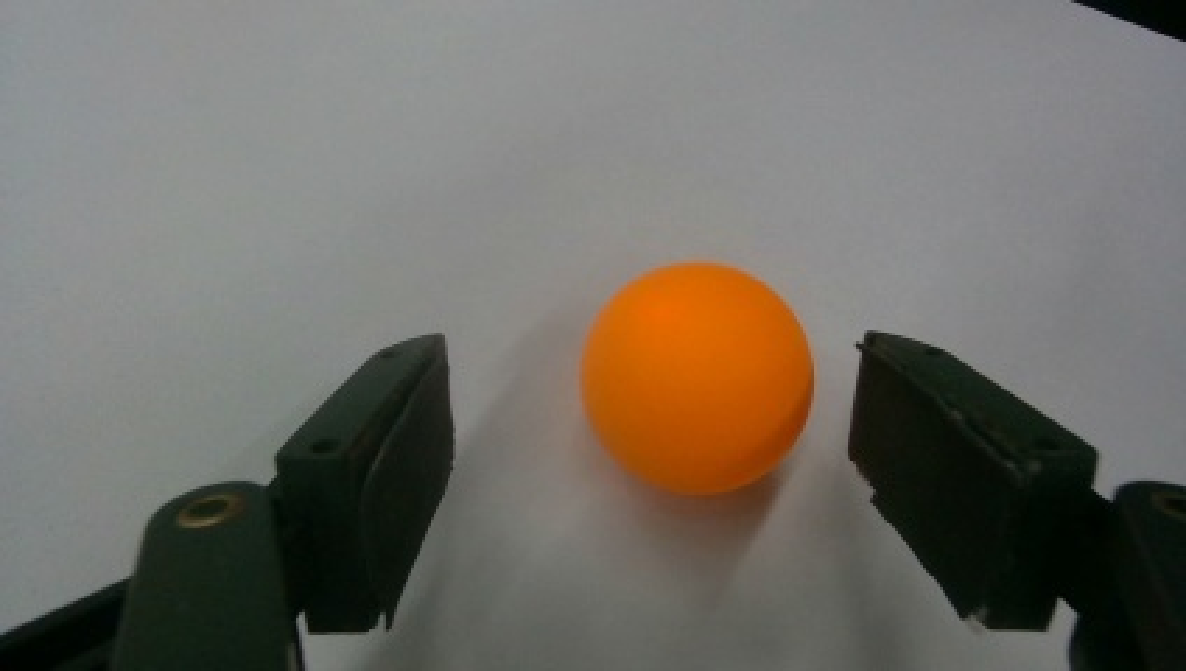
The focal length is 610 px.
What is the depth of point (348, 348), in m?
0.125
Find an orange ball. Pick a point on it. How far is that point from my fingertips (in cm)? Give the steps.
Where the fingertips would meet: pixel (645, 376), depth ≈ 11.4 cm
Orange ball: pixel (697, 370), depth ≈ 9.1 cm
Ahead = object depth − fingertip depth = 9.1 − 11.4 = -2.3 cm
Right of the fingertips ≈ 0.6 cm
Down from the fingertips ≈ -0.2 cm
Distance = √(ahead² + right² + down²) = √((-2.3)² + 0.6² + (-0.2)²) = 2.4 cm
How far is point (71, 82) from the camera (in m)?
0.160
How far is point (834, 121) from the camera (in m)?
0.189
